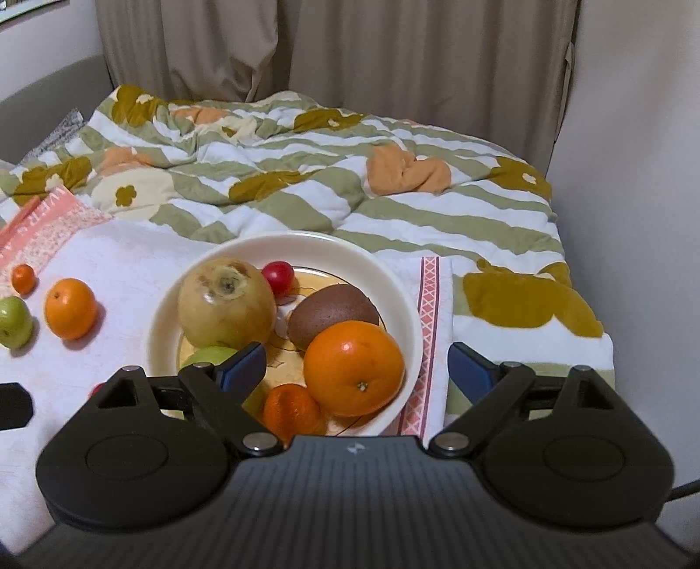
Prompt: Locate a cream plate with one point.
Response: (407, 307)

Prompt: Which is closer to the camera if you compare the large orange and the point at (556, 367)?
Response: large orange

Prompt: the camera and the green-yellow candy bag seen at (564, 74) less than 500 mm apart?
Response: Green-yellow candy bag not visible.

